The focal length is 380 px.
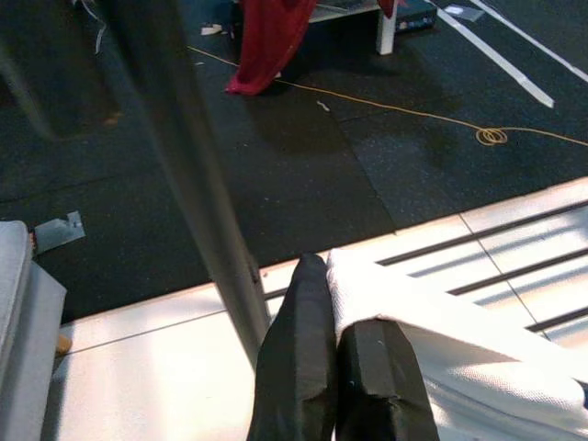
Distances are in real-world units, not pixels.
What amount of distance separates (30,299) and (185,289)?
30.5 centimetres

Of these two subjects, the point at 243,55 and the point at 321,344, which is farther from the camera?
the point at 243,55

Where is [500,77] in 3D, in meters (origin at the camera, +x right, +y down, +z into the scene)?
(0.685, -0.497, 1.303)

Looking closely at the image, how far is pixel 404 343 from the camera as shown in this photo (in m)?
0.067

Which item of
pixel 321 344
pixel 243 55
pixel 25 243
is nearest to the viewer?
pixel 321 344

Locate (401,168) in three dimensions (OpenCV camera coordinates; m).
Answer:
(0.279, -0.145, 1.052)

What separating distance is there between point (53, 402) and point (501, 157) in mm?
1240

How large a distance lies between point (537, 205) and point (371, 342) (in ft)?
3.614

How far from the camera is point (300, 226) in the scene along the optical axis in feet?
3.102

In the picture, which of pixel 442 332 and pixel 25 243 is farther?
pixel 25 243

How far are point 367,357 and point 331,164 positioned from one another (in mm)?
1024

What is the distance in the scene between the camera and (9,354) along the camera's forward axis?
1.707ft

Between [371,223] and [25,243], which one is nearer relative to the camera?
[25,243]

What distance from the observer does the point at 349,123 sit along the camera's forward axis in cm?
117.3

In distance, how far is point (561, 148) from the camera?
109.5 centimetres

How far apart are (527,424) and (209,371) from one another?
75.6 cm

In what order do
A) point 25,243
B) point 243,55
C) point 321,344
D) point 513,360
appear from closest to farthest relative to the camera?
point 321,344
point 513,360
point 25,243
point 243,55

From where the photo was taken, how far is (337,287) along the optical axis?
0.255ft

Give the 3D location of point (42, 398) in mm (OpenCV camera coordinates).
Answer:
(-428, 292, 610)

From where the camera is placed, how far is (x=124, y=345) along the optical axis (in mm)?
792

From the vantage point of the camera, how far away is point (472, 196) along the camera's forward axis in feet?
3.249

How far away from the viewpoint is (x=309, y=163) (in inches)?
42.35

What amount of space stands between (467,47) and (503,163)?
620mm
